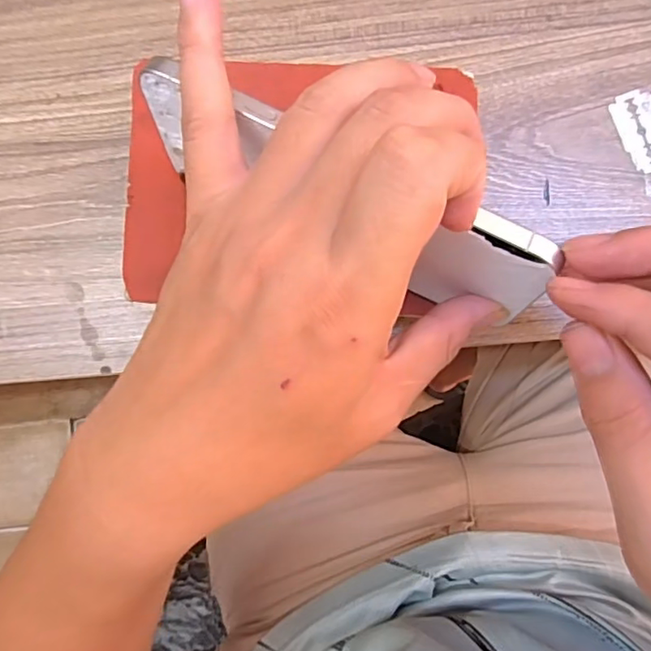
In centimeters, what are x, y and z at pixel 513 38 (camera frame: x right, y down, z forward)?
(10.1, -15.3, 28.7)

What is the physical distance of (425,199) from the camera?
0.140 m

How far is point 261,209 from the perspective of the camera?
6.67 inches

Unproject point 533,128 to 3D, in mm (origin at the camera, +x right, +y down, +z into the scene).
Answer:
(111, -104, 286)

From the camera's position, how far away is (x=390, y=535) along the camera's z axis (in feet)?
1.411

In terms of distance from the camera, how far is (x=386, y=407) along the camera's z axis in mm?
195

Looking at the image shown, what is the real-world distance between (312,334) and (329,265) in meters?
0.019

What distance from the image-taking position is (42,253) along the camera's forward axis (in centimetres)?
32.2

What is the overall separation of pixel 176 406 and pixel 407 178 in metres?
0.098

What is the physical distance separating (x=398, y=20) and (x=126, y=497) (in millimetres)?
263

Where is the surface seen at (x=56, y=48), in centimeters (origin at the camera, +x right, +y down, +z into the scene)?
(-14.5, -15.3, 31.8)

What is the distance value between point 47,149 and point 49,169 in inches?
0.43

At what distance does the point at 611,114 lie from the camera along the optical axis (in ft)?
0.922

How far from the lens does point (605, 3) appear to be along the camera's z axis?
0.280 metres

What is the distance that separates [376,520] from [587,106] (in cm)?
31.9

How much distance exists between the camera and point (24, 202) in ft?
1.063

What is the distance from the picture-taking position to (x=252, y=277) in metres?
0.163
